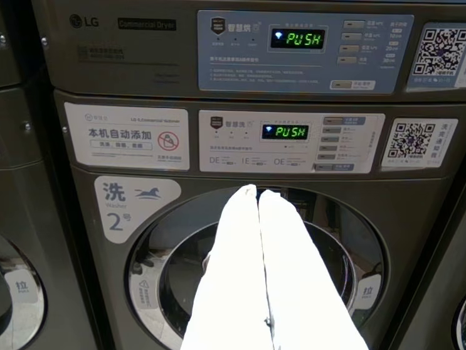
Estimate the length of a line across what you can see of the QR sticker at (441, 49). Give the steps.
Physical size ≈ 6.2 cm
Edge pixels: (441, 75), (442, 28)
Size in the image = sqrt((442 - 441)^2 + (75 - 28)^2) = 47 px
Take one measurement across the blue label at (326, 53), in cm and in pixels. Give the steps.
Physical size ≈ 27.8 cm
Edge pixels: (198, 50), (403, 55)
Size in the image = sqrt((403 - 198)^2 + (55 - 50)^2) = 205 px
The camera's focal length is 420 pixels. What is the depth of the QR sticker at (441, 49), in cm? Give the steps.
Distance from the camera = focal length * physical size / size in the image = 420 * 6.2 / 47 = 55.4 cm
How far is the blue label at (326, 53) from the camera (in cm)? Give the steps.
Distance from the camera = focal length * physical size / size in the image = 420 * 27.8 / 205 = 57.0 cm
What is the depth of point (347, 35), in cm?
54.1
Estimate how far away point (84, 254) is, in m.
0.92
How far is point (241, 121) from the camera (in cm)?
61.9
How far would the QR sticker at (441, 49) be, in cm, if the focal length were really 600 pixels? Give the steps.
Distance from the camera = focal length * physical size / size in the image = 600 * 6.2 / 47 = 79.1 cm
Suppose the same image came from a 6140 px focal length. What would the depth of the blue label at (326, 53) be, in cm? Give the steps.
Distance from the camera = focal length * physical size / size in the image = 6140 * 27.8 / 205 = 832.6 cm
